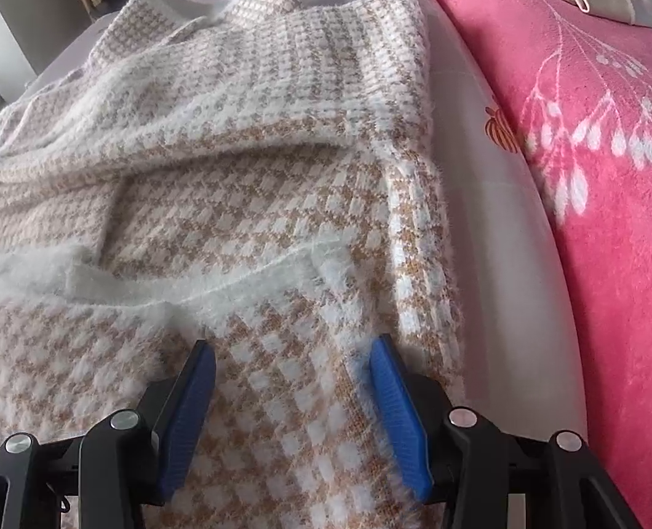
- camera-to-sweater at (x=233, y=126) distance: 16.9 cm
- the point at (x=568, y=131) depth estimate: 17.2 cm
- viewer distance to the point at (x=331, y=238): 15.6 cm
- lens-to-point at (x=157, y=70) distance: 24.3 cm
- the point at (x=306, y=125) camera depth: 16.5 cm
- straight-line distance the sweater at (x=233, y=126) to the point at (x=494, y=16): 24.7 cm
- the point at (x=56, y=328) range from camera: 12.6 cm
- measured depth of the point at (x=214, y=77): 22.8 cm
